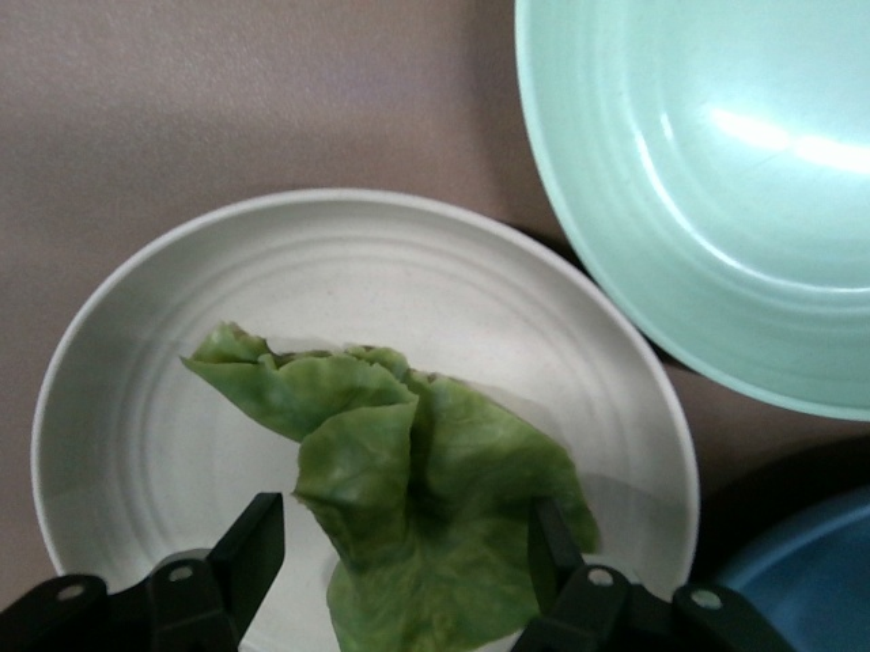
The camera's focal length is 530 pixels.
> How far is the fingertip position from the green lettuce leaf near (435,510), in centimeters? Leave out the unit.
1.2
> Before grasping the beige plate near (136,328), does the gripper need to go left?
Yes.
